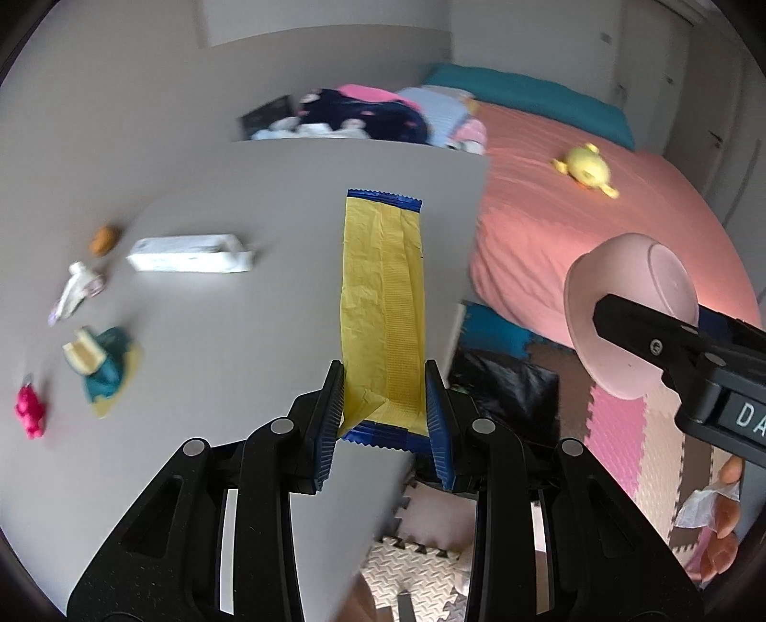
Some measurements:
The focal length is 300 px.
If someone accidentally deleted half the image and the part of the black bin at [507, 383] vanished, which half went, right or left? right
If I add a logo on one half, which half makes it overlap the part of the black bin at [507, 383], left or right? right
